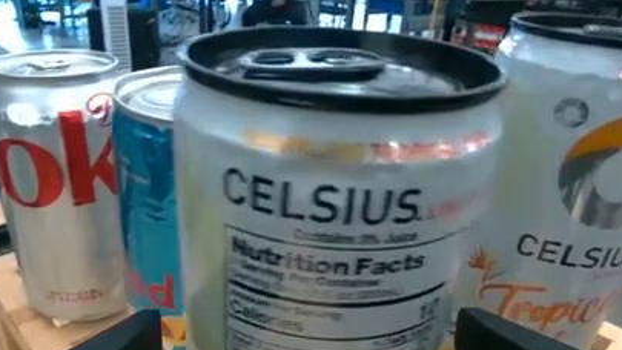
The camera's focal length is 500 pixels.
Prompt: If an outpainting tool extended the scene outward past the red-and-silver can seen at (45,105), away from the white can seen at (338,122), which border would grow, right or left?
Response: Left.

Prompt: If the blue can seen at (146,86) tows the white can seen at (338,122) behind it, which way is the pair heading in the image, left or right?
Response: Left.

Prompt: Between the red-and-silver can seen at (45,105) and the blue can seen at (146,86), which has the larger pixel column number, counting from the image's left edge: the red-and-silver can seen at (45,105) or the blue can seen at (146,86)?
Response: The blue can.

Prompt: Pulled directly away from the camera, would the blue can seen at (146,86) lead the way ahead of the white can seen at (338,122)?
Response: Yes.

